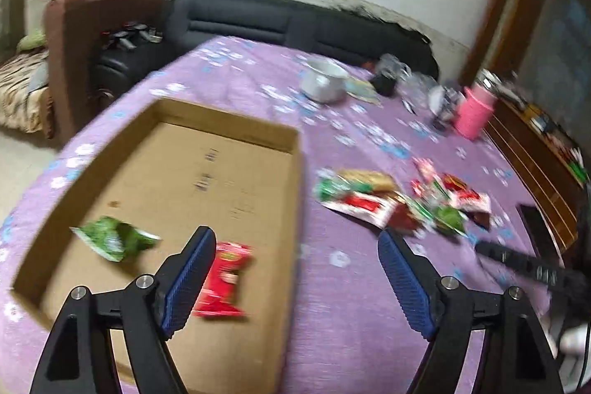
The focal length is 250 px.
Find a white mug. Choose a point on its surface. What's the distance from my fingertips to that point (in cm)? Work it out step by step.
Where the fingertips would meet: at (296, 227), depth ~ 13.1 cm
White mug: at (322, 81), depth ~ 43.2 cm
Forward = object depth - fingertip depth = 43.2 - 13.1 = 30.1 cm
Right of the fingertips ~ 4.6 cm
Down from the fingertips ~ -17.4 cm
Straight-line distance = sqrt(forward**2 + right**2 + down**2) = sqrt(30.1**2 + 4.6**2 + (-17.4)**2) = 35.1 cm
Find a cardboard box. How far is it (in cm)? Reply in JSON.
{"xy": [186, 165], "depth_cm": 27.3}
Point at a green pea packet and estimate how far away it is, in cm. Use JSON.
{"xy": [113, 238], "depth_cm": 14.4}
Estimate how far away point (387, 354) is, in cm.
16.1
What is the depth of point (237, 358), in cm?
13.9
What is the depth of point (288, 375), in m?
0.138
